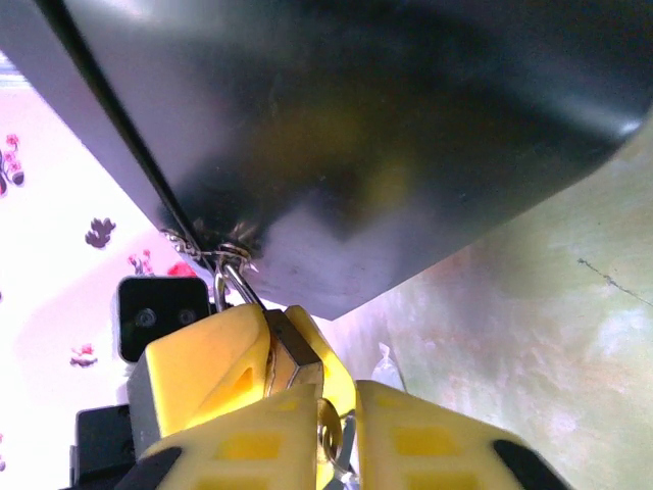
**Camera-to-brass padlock at (296, 352) range? No need to be exact.**
approximately 10 cm

**Which of these two is further from the camera: the surface at (567, 460), the small grey key at (332, 435)?**
the surface at (567, 460)

**Which is nearer in depth, the surface at (298, 457) or the surface at (51, 150)?**
the surface at (298, 457)

